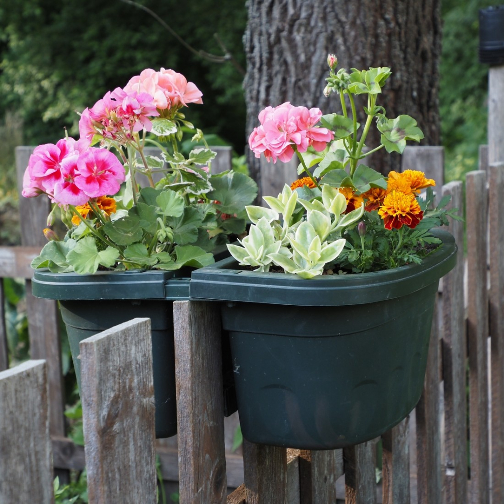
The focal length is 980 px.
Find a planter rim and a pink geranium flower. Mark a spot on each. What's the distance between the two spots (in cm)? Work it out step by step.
Planter rim: at (322, 286), depth: about 107.2 cm
Pink geranium flower: at (288, 132), depth: about 118.1 cm
Gap in the image plane: about 18.5 cm
Depth gap = 118.1 - 107.2 = 10.9 cm
Straight-line distance = sqrt(gap in the image plane^2 + depth gap^2) = sqrt(18.5^2 + 10.9^2) = 21.5 cm
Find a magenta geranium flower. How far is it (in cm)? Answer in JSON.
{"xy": [47, 166], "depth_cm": 111.3}
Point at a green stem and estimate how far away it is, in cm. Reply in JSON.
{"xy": [364, 133], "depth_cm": 123.8}
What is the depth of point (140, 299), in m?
1.142
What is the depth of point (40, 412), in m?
0.885
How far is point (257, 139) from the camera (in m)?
1.213
